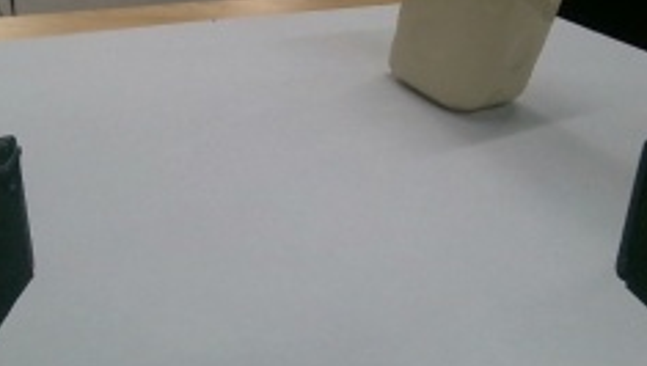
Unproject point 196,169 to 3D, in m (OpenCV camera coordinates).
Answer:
(-0.065, -0.007, 0.298)

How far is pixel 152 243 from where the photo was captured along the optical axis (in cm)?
24.8

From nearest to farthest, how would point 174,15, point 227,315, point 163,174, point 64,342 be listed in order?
point 64,342 < point 227,315 < point 163,174 < point 174,15

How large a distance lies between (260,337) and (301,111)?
7.26 inches

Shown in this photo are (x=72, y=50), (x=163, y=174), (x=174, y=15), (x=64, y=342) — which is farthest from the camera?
(x=174, y=15)

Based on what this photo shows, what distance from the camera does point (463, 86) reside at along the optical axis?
1.304ft

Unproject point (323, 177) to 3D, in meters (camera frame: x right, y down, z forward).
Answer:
(-0.001, -0.003, 0.314)

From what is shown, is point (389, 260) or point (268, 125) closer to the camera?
point (389, 260)

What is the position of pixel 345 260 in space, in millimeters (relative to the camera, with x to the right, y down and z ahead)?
(9, 33, 264)

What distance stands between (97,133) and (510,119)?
0.271 m

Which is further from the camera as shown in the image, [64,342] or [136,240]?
[136,240]

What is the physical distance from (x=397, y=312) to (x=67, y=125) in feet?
0.644

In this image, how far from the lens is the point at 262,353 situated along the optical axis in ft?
0.700

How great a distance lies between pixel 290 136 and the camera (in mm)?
344

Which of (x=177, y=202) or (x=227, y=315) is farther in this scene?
(x=177, y=202)

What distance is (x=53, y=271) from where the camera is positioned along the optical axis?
224 millimetres

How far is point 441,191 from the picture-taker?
327 mm

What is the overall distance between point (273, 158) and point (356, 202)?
0.052 meters

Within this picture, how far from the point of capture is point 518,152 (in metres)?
0.380

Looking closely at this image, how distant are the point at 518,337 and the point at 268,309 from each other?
10.0 cm

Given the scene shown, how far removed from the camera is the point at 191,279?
9.28 inches

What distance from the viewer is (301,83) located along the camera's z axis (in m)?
0.407

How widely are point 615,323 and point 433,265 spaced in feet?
0.250
